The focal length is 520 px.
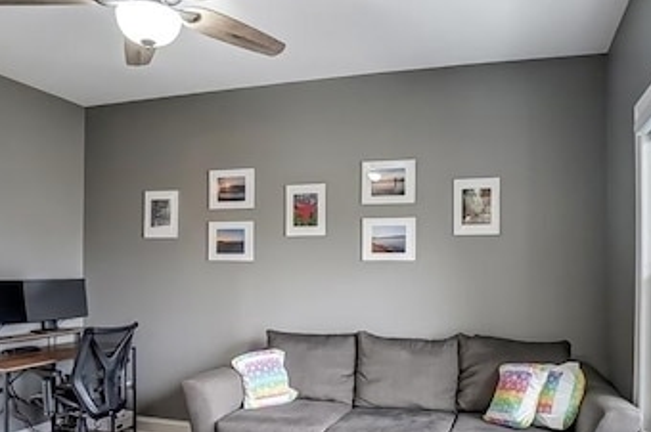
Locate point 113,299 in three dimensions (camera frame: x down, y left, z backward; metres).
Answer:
(0.74, 1.82, -4.54)

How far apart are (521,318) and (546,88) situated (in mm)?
1563

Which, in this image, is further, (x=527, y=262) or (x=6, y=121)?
(x=6, y=121)

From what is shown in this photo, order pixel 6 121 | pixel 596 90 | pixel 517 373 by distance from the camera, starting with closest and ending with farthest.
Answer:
1. pixel 517 373
2. pixel 596 90
3. pixel 6 121

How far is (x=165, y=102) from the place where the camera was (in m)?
4.56

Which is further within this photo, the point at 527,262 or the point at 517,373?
the point at 527,262

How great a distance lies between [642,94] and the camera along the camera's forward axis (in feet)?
8.10

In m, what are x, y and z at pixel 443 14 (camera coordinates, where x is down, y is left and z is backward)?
(-1.10, -0.66, -2.97)

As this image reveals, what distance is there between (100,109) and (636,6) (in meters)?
4.13

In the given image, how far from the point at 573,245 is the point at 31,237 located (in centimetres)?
404

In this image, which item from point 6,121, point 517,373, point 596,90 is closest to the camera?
point 517,373

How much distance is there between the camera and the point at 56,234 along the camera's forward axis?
14.6 ft

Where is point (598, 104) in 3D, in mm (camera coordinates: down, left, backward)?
(-721, -1804, -3423)

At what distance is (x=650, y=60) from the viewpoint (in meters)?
2.35

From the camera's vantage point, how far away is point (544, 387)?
278cm

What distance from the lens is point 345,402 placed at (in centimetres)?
338

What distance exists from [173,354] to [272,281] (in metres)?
1.08

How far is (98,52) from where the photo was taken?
3.64 meters

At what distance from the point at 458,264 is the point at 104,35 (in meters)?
2.70

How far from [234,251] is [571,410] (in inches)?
105

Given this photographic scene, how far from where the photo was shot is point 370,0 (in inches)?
112

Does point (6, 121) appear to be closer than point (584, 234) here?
No

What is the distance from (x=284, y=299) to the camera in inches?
158
